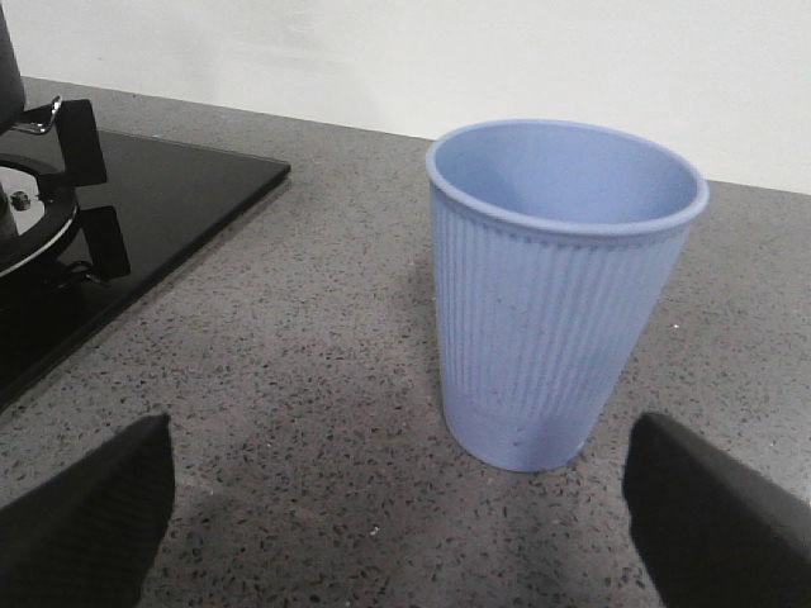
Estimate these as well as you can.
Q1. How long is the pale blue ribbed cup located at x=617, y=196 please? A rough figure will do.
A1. 112 mm.

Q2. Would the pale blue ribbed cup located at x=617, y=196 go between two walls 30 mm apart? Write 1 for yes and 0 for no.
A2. 0

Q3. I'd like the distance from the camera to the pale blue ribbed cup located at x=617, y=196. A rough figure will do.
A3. 210 mm.

